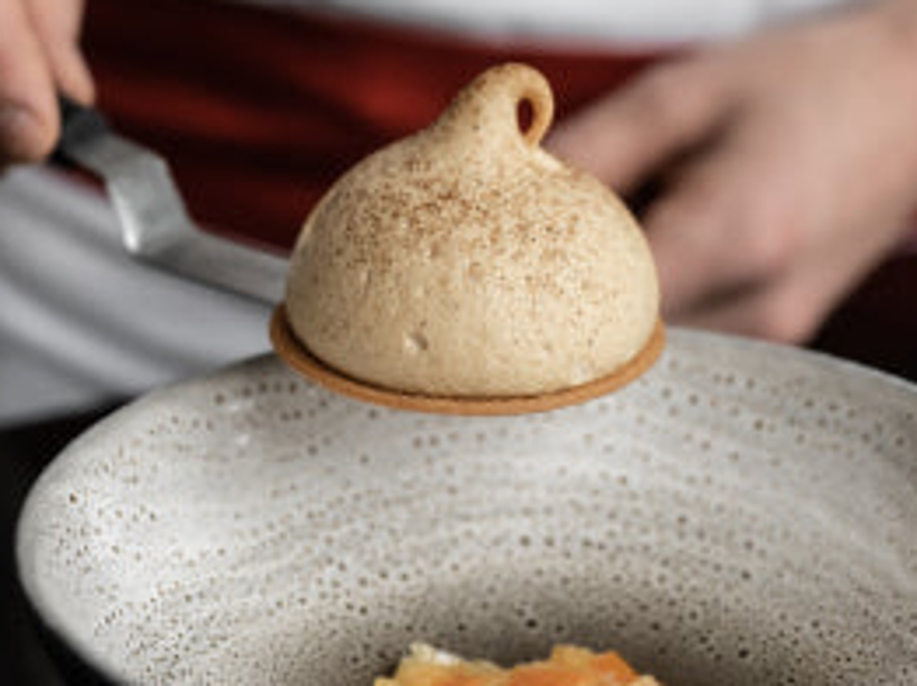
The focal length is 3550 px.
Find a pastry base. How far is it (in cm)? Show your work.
Pixel: (456, 404)
Endpoints: (285, 362), (649, 369)
Apparent size = √((649 - 285)² + (369 - 362)²) = 364 px
Physical size ≈ 6.7 cm
Distance = focal length × physical size / apparent size = 3550 × 6.7 / 364 = 65.3 cm
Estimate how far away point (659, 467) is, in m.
0.676
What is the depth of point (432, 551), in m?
0.672
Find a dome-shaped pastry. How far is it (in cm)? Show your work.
Pixel: (474, 267)
Endpoints: (285, 292), (649, 250)
Apparent size = √((649 - 285)² + (292 - 250)²) = 366 px
Physical size ≈ 6.6 cm
Distance = focal length × physical size / apparent size = 3550 × 6.6 / 366 = 64.0 cm
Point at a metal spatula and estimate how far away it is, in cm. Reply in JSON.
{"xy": [145, 197], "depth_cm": 69.7}
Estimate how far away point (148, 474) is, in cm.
64.8
